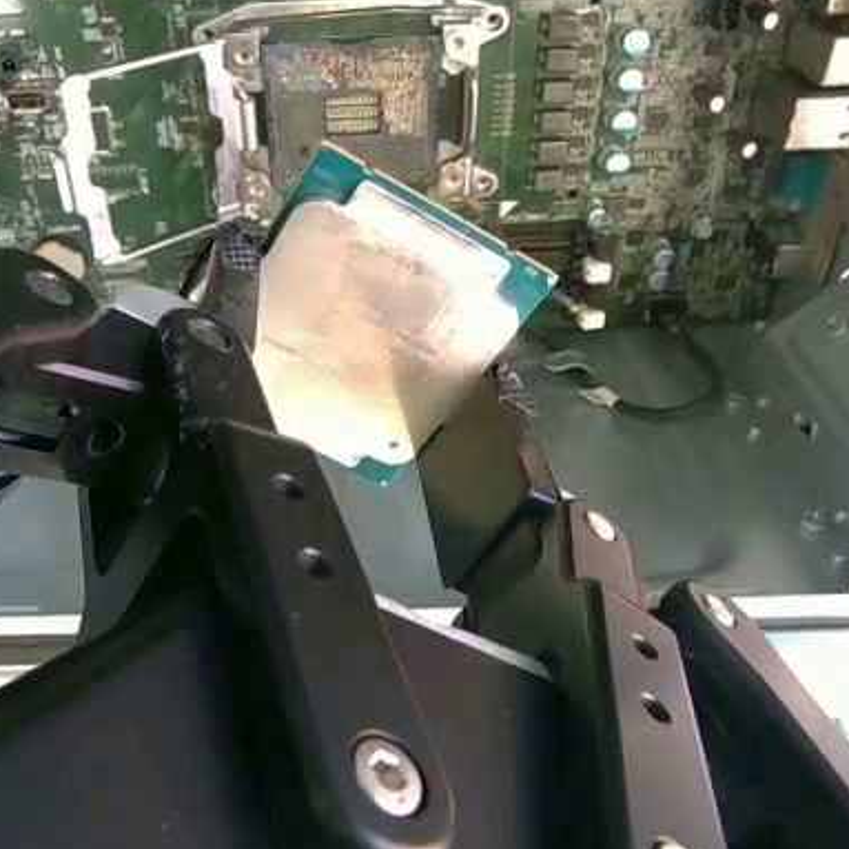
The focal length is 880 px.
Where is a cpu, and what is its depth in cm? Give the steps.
Pixel: (391, 322)
Edge pixels: (260, 259), (472, 383)
Apparent size = sqrt((472 - 260)^2 + (383 - 259)^2) = 246 px
Actual size ≈ 4.2 cm
Depth = focal length * actual size / apparent size = 880 * 4.2 / 246 = 15.0 cm
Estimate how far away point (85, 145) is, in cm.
26.5
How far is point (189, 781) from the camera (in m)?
0.06
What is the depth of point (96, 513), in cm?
10.8
